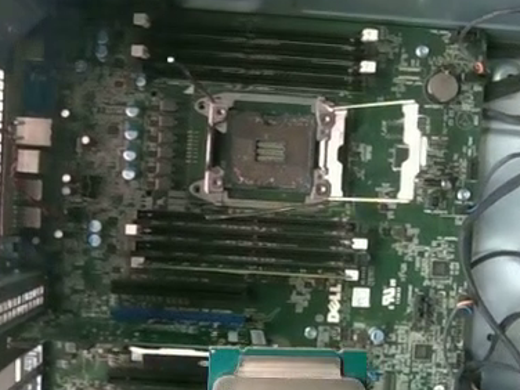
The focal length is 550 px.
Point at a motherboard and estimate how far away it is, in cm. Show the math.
Location: (253, 181)
Edges: (36, 246), (455, 246)
Span in the image = 455 - 36 = 419 px
Real span ~ 28.5 cm
Depth = focal length * real span / span in the image = 550 * 28.5 / 419 = 37.4 cm
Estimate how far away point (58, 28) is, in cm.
36.4
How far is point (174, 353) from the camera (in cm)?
30.3
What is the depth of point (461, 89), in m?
0.37
